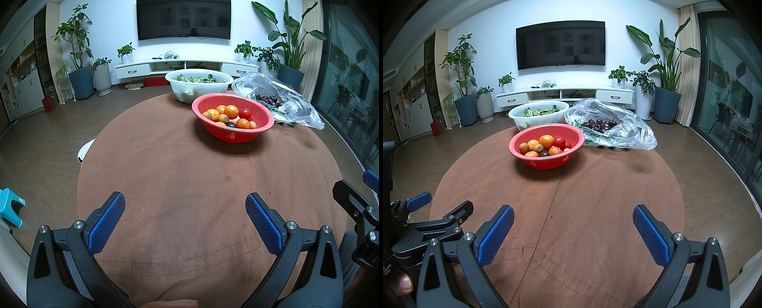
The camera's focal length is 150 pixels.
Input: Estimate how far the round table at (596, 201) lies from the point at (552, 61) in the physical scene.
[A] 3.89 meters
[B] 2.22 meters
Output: [B]
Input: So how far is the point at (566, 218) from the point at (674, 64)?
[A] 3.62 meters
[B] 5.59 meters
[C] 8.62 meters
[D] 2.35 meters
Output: [D]
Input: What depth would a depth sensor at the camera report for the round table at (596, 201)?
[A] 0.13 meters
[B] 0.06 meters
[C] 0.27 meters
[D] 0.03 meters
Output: [C]
